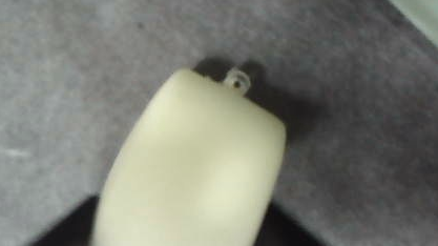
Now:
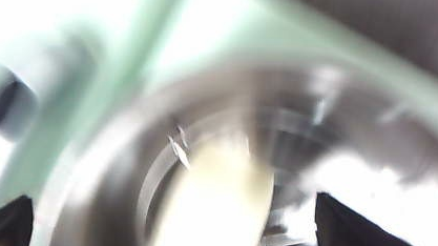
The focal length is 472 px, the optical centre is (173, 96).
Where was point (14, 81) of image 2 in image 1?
out of view
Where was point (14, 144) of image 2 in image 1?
out of view
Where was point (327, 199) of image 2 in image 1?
on the gripper
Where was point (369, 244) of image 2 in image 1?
on the gripper
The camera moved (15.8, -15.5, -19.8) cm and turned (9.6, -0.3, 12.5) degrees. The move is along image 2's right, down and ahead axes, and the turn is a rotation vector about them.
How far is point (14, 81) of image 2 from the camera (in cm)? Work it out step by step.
In image 1: out of view, so can't triangulate
Estimated depth: about 17.0 cm
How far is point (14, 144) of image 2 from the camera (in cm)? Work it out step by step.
In image 1: out of view, so can't triangulate
Estimated depth: about 18.5 cm
